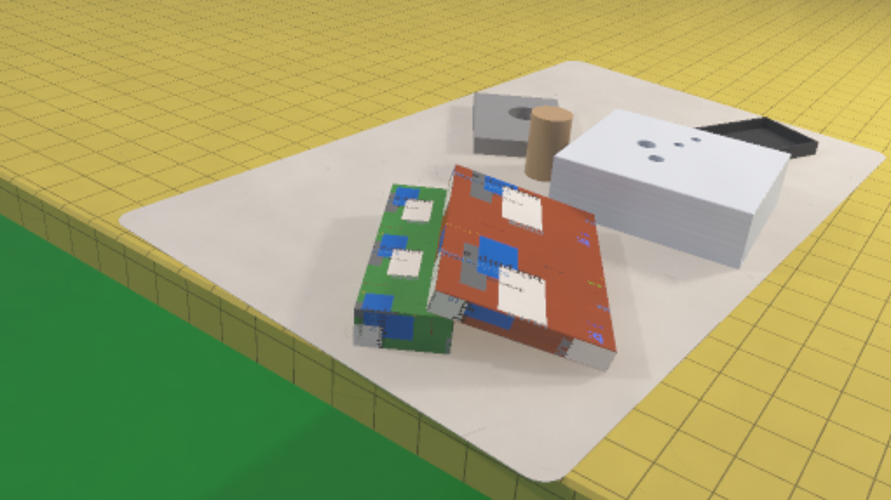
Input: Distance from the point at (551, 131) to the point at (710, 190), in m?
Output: 0.104
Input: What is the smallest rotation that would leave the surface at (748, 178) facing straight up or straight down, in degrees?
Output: 0
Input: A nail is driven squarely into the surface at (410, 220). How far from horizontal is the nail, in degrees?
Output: 90
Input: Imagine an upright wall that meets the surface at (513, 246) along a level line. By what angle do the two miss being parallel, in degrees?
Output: 74
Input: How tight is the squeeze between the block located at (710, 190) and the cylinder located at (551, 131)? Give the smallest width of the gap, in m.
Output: 0.009
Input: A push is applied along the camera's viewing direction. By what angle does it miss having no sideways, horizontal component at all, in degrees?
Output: 60
